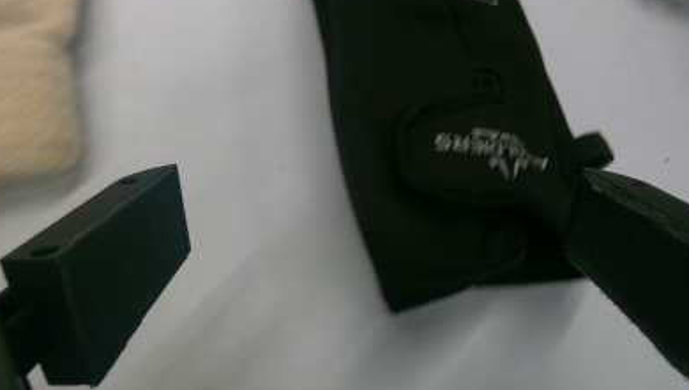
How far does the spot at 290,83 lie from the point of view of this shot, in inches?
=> 6.6
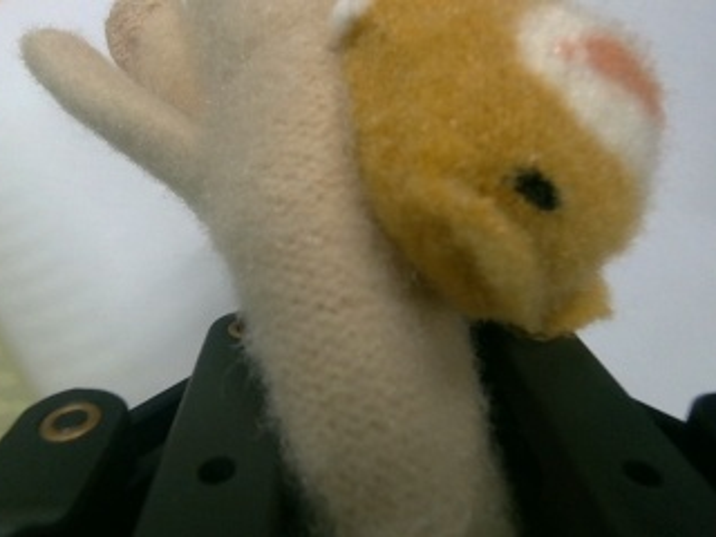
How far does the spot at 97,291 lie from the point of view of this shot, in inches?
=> 8.4
